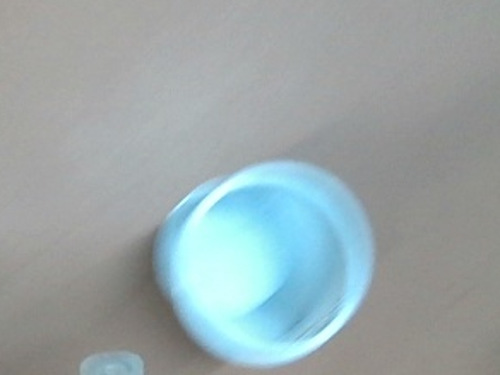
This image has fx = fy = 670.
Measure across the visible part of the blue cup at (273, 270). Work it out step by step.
Real span: about 9.3 cm
Edge pixels: (227, 177), (313, 350)
Span in pixels = sqrt((313 - 227)^2 + (350 - 177)^2) = 193 px
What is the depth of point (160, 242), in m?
0.398
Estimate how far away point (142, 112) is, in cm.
40.4
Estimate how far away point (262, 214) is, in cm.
38.1
